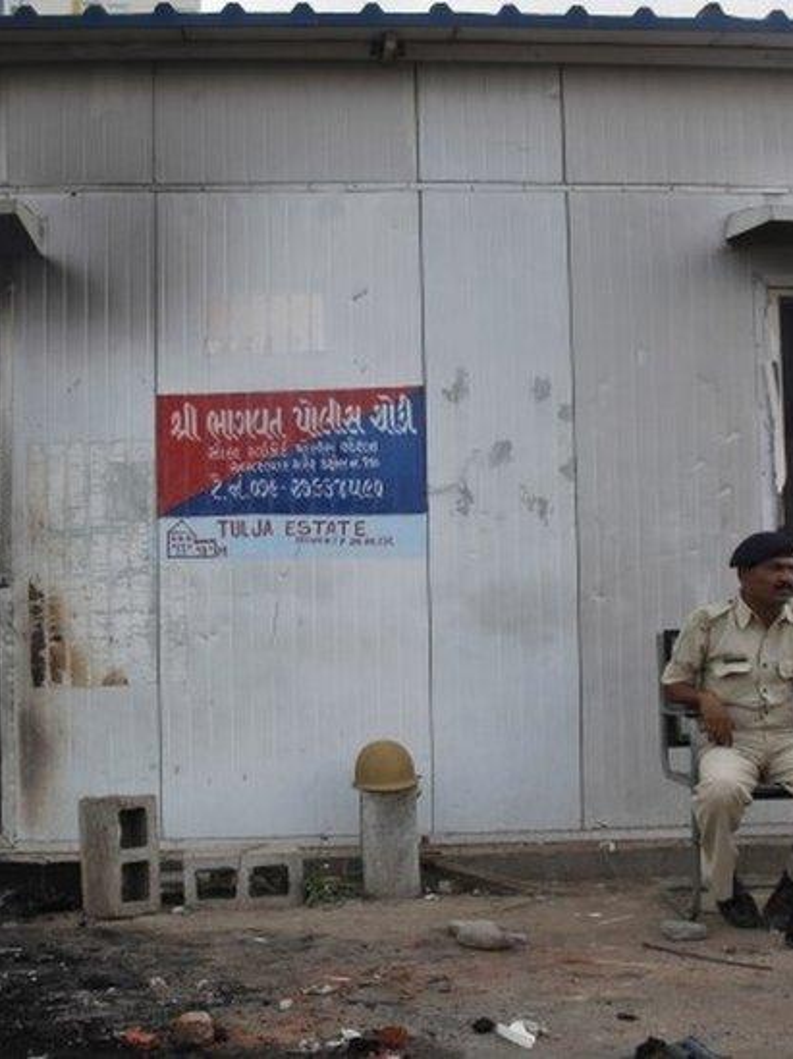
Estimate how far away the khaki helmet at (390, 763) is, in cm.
628.5
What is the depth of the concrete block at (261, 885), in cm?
628.5
